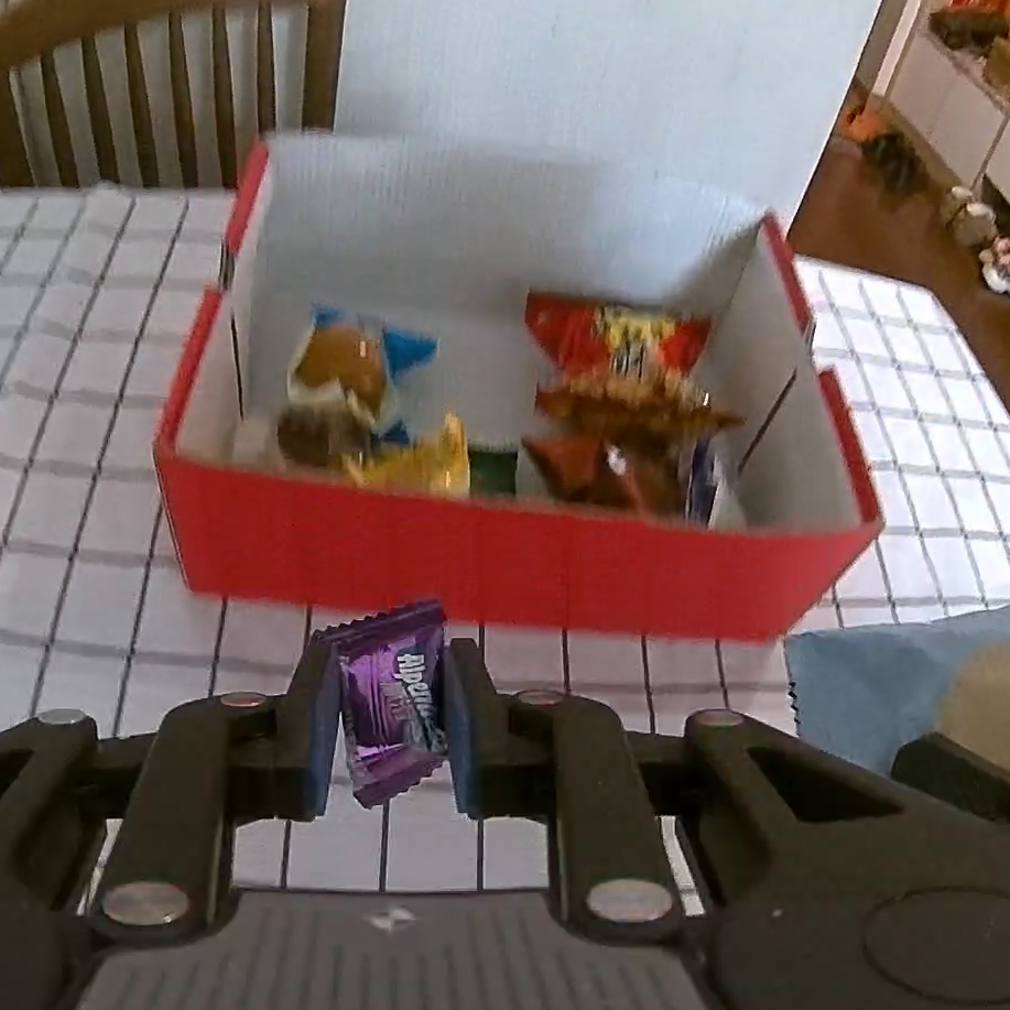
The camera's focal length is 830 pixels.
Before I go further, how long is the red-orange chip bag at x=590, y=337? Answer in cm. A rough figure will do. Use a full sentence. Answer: In real life, the red-orange chip bag at x=590, y=337 is about 10 centimetres long.
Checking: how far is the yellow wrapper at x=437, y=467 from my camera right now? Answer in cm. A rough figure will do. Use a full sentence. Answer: The yellow wrapper at x=437, y=467 appears at a camera distance of 33 centimetres.
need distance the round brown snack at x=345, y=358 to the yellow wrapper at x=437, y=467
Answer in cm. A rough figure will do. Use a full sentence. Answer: Taking depth into account, the round brown snack at x=345, y=358 and the yellow wrapper at x=437, y=467 are 7 centimetres apart.
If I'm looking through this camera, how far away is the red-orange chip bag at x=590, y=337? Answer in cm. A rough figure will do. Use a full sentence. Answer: The depth of the red-orange chip bag at x=590, y=337 is 41 centimetres.
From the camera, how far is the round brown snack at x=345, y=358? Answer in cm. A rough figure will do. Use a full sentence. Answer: The range from the camera to the round brown snack at x=345, y=358 is 36 centimetres.
